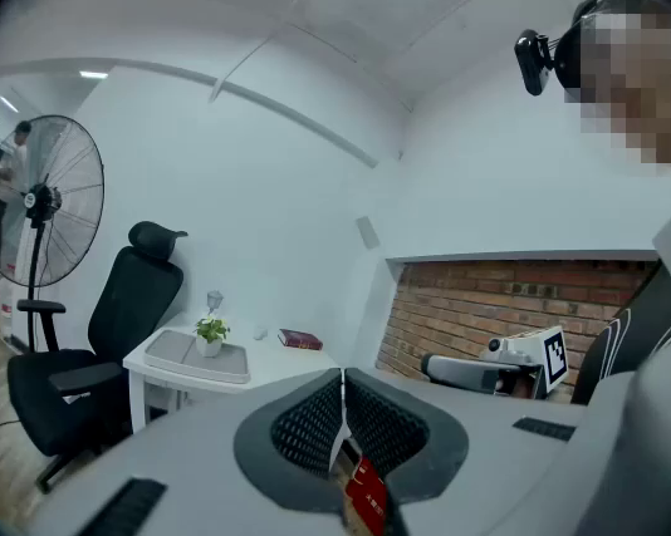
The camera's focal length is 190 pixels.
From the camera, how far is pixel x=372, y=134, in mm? 1308 mm.
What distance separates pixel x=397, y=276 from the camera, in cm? 123.8 cm.
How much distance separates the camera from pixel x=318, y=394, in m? 0.075 m.
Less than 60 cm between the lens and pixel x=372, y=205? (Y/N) N.
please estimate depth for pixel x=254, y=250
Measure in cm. 100.4 cm.
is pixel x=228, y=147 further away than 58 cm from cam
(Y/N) Y.
